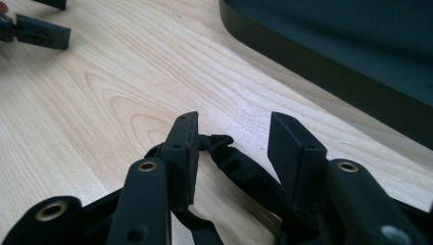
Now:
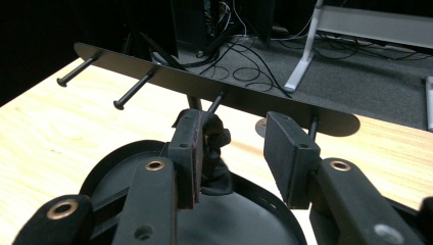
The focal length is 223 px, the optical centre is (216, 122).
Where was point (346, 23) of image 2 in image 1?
out of view
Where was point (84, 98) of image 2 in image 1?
out of view
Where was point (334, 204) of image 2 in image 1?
on the gripper
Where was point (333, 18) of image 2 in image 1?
out of view
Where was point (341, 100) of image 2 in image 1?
out of view
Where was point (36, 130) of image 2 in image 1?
out of view
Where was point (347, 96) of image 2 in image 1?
out of view
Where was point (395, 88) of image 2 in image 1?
out of view
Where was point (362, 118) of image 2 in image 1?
out of view
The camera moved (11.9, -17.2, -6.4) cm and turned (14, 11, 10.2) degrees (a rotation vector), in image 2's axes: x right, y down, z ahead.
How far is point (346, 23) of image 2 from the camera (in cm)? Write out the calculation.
In image 1: out of view, so can't triangulate
Depth by eye ≈ 130.0 cm
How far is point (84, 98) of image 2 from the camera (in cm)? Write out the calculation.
In image 1: out of view, so can't triangulate
Depth by eye ≈ 47.7 cm
